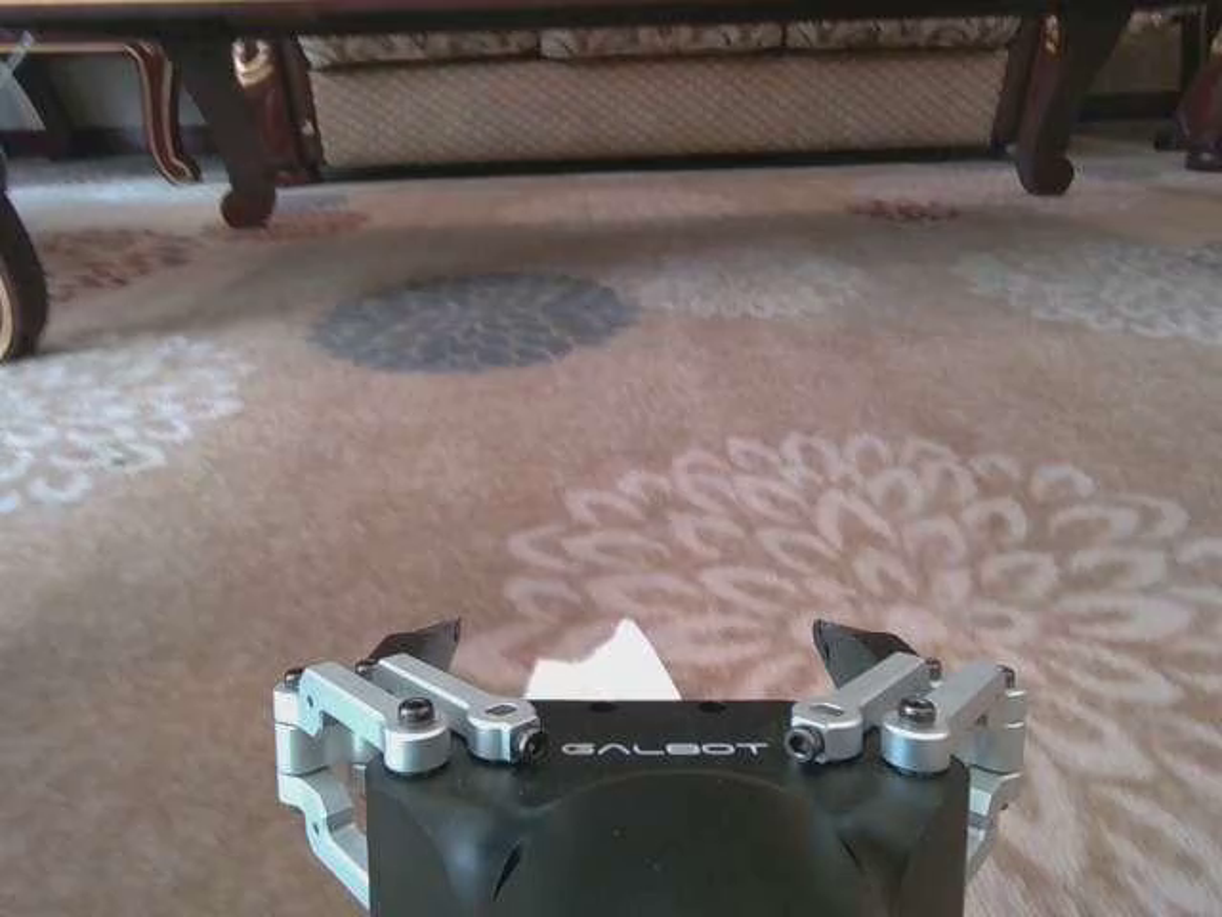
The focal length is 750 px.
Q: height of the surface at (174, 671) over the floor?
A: Its height is 0 millimetres.
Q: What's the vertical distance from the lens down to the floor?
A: The camera is at 255 millimetres.
